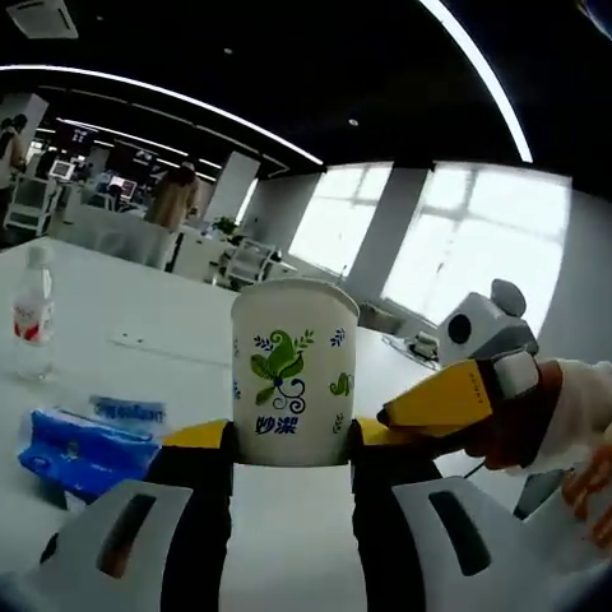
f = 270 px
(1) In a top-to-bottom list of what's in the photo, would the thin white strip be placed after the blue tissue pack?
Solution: no
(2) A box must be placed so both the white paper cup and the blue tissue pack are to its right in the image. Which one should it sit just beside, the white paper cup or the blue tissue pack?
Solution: the blue tissue pack
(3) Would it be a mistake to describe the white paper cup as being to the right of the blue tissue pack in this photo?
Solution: no
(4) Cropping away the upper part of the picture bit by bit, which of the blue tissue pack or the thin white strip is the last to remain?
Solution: the blue tissue pack
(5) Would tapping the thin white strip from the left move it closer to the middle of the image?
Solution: yes
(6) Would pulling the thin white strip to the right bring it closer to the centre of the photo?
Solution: yes
